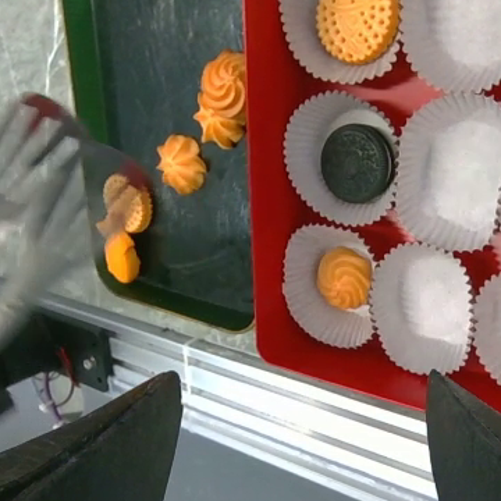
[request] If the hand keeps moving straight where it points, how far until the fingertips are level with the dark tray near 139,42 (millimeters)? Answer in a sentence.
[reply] To be level with the dark tray near 139,42, the gripper must still advance 328 mm.
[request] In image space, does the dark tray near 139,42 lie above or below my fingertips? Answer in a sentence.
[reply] The dark tray near 139,42 appears above the fingertips in the image.
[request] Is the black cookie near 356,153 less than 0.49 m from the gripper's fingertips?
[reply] yes
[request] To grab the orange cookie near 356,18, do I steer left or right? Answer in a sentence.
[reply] With respect to the fingers, the orange cookie near 356,18 is located on the right.
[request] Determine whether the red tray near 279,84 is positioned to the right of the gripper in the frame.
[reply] no
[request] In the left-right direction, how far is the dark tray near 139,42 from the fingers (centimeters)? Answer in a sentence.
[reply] Measured left/right from the fingertips, the dark tray near 139,42 sits 12.9 cm to the left.
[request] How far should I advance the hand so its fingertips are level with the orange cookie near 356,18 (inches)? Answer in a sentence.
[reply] Ignoring sideways offset, the orange cookie near 356,18 is ahead of the fingertips along the approach axis by 9.2 in.
